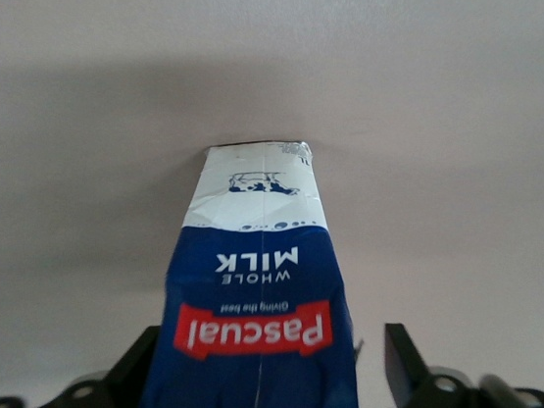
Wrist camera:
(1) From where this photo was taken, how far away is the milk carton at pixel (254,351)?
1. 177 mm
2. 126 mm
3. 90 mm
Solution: 2
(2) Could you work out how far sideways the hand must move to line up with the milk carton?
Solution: left 5 mm
